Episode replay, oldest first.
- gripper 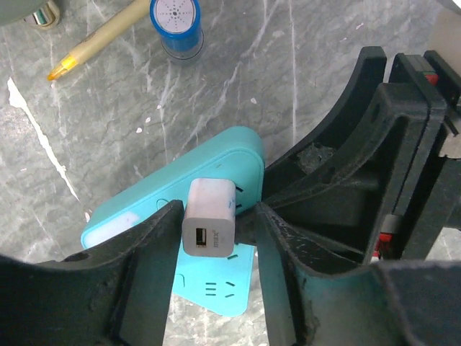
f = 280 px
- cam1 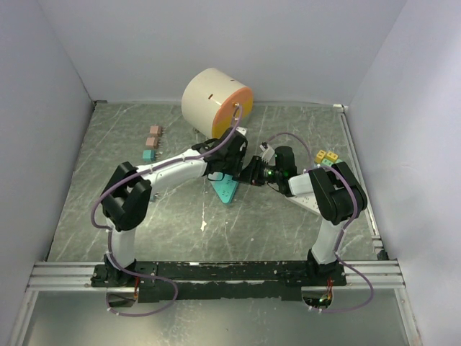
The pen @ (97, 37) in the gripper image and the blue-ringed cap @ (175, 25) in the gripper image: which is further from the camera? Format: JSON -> {"result": "pen"}
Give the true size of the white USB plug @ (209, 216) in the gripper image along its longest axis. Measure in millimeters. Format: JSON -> {"result_mm": 41}
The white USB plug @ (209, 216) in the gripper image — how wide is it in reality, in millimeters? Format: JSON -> {"result_mm": 24}
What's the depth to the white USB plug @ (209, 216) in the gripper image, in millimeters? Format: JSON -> {"result_mm": 131}
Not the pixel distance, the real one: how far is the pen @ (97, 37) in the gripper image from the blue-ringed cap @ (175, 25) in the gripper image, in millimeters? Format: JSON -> {"result_mm": 83}
